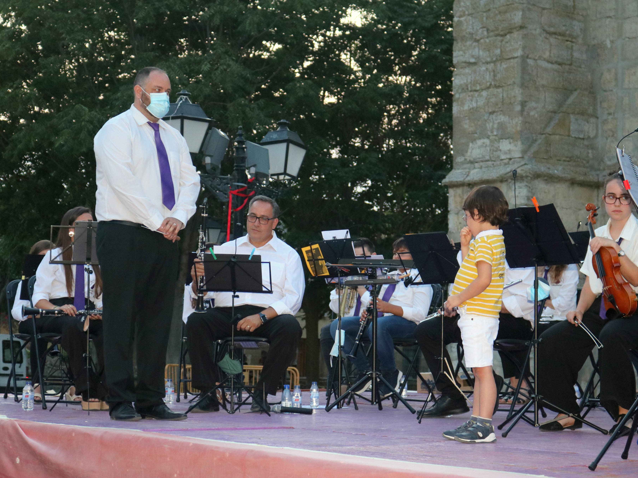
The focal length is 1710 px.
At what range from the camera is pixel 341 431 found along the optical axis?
405 inches

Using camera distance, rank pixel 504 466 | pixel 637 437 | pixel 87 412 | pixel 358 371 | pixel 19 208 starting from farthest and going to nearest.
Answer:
1. pixel 19 208
2. pixel 358 371
3. pixel 87 412
4. pixel 637 437
5. pixel 504 466

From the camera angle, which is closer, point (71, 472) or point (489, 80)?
point (71, 472)

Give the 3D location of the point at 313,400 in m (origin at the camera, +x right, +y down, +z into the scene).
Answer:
(-0.05, 1.33, 14.12)

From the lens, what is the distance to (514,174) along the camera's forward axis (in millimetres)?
10421

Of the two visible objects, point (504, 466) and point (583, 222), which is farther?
point (583, 222)

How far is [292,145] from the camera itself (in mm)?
19765

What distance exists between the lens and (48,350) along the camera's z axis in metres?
13.6

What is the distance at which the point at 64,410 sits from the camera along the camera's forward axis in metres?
12.9

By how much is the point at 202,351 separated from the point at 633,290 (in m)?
4.05

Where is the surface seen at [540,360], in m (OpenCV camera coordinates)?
(1.46, 0.80, 11.26)

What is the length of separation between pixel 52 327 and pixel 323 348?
5.36m

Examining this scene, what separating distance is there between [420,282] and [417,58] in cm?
2514

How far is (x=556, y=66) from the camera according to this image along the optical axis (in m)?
21.1

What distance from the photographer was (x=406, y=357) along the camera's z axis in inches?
601

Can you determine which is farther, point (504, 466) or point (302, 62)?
point (302, 62)

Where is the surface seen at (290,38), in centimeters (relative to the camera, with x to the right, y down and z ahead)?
(-57, -399, 3391)

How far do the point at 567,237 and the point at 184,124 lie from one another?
8.25 m

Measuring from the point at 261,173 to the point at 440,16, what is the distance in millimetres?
19519

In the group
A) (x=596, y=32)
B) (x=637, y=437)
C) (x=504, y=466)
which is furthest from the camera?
(x=596, y=32)

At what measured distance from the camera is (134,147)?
10771 mm

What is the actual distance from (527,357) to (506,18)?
32.5ft

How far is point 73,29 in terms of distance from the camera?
104 ft
